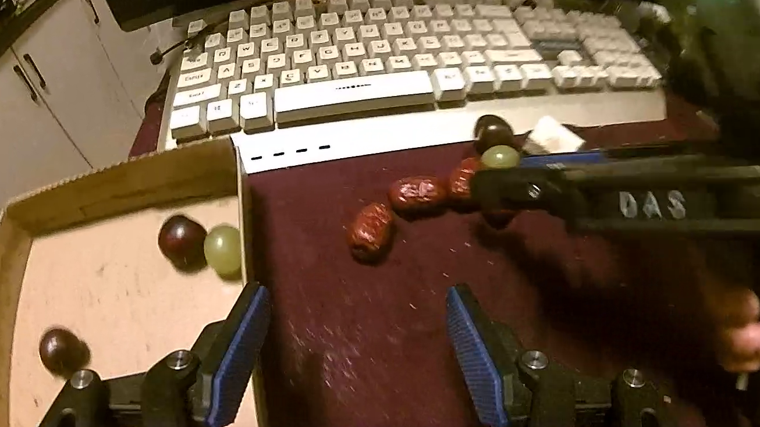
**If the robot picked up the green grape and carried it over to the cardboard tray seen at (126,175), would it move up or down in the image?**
Up

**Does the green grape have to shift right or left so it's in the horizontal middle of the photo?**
Right

